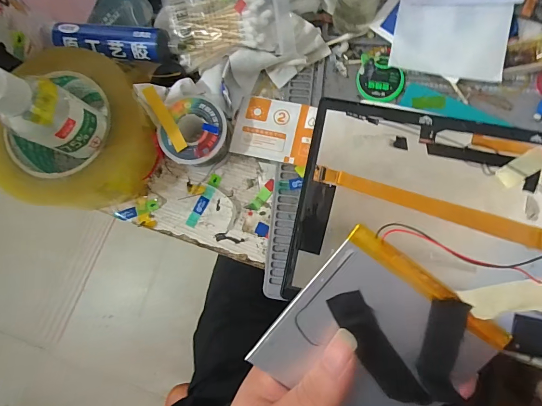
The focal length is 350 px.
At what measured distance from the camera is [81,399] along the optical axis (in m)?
1.149

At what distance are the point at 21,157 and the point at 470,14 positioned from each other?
0.362m

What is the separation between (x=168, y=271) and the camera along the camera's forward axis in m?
1.124

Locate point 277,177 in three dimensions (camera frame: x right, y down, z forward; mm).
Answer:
(6, -21, 281)

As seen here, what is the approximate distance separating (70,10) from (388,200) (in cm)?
33.2

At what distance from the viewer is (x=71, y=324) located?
1.124m

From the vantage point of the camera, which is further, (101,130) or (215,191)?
(215,191)

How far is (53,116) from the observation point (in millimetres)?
220

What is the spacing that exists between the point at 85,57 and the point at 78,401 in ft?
4.105

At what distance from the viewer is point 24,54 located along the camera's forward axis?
0.936ft

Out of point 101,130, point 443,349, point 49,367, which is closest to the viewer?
point 443,349

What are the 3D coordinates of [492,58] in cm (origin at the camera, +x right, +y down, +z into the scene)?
(16.7, -10.9, 25.4)

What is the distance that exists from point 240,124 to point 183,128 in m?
0.046

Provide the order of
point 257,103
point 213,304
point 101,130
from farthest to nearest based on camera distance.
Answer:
point 213,304
point 257,103
point 101,130

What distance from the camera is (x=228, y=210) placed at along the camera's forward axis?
0.950 ft

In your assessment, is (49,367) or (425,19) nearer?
(425,19)

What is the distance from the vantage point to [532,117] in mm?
262

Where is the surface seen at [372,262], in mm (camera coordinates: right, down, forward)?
(50, 29, 167)

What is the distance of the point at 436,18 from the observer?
264 mm

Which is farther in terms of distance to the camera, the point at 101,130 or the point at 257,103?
the point at 257,103

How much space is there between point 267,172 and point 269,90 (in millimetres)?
70

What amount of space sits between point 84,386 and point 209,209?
118.6 cm

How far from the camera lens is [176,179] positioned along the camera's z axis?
300mm
